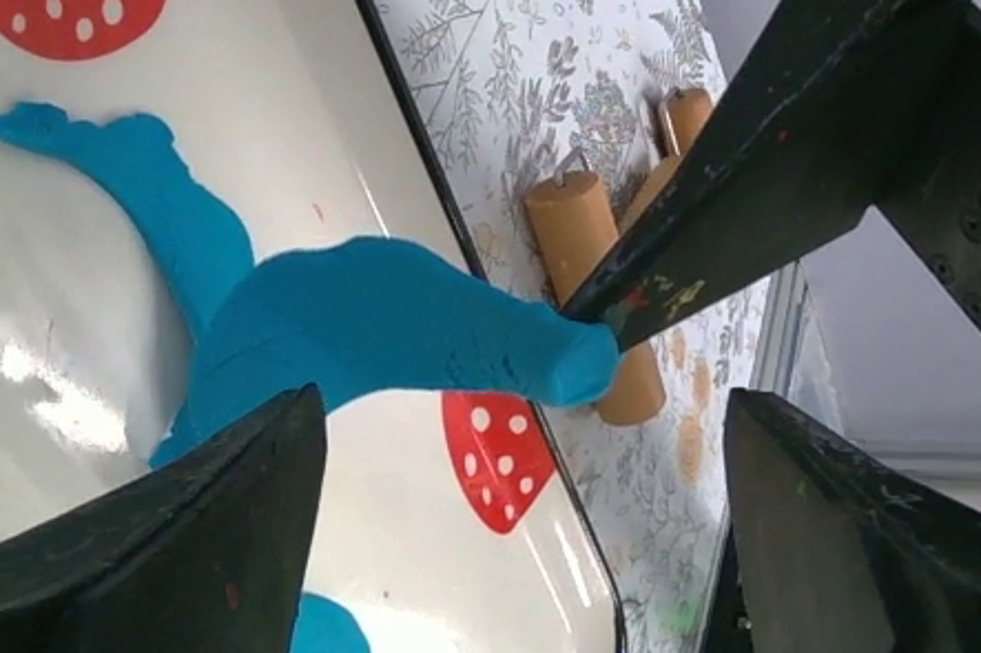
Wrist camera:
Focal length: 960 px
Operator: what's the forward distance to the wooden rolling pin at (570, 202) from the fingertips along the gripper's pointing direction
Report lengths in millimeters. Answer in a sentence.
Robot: The approach depth from the fingertips to the wooden rolling pin at (570, 202) is about 174 millimeters.
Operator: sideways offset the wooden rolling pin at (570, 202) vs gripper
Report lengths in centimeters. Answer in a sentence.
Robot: To be in line with the wooden rolling pin at (570, 202), the fingertips should slide 1.1 centimeters right.
